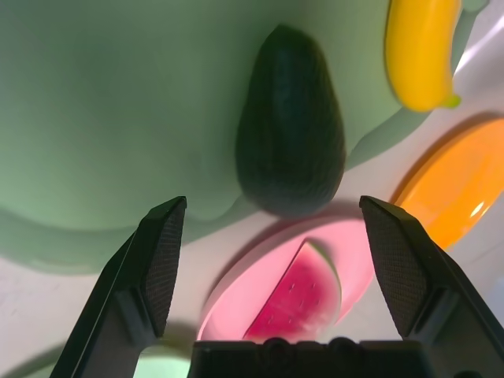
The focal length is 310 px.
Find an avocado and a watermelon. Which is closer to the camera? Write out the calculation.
Avocado: at (289, 153), depth ~ 15.0 cm
Watermelon: at (303, 303), depth ~ 29.1 cm
Compare the depths: 15.0 < 29.1
Closer: avocado
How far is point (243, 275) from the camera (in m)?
0.24
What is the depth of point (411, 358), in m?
0.06
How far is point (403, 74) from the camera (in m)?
0.20
